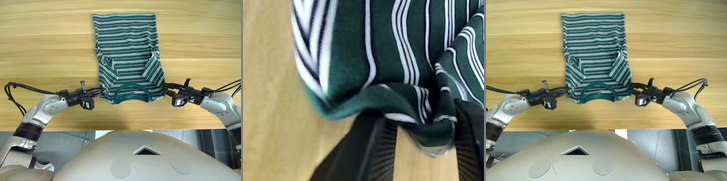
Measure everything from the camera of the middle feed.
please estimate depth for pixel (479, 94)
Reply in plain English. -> Relative to the camera, pixel (479, 94) sits at a depth of 0.147 m.
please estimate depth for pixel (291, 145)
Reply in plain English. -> Relative to the camera, pixel (291, 145) sits at a depth of 0.108 m.
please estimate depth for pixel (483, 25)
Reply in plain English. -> Relative to the camera, pixel (483, 25) sits at a depth of 0.150 m.
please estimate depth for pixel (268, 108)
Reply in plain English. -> Relative to the camera, pixel (268, 108) sits at a depth of 0.105 m.
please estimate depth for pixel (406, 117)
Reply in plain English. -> Relative to the camera, pixel (406, 117) sits at a depth of 0.082 m.
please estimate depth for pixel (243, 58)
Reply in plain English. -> Relative to the camera, pixel (243, 58) sits at a depth of 0.103 m.
